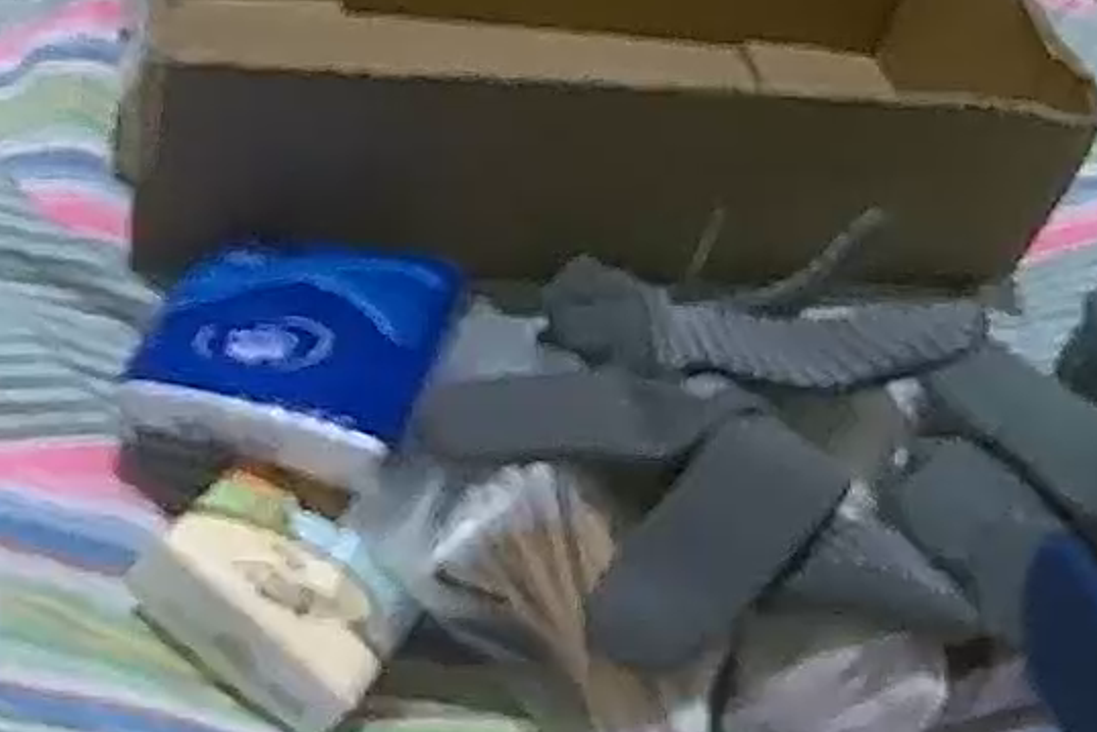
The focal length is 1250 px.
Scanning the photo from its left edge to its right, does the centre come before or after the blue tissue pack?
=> After
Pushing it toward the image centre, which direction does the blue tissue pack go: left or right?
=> Right
